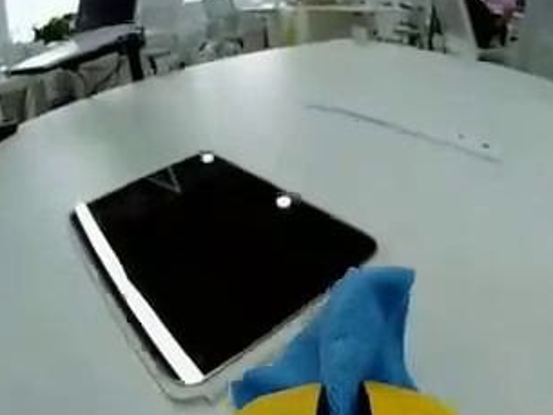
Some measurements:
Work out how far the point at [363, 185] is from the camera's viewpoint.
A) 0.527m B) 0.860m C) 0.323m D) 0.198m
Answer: C) 0.323m
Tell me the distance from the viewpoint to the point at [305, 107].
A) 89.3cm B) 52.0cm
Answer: B) 52.0cm
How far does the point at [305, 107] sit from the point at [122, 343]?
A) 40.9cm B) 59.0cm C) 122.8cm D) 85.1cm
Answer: A) 40.9cm
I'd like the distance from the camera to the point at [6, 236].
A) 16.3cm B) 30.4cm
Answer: B) 30.4cm
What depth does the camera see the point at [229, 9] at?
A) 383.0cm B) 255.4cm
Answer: A) 383.0cm
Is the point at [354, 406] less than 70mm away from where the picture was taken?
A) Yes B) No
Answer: B) No
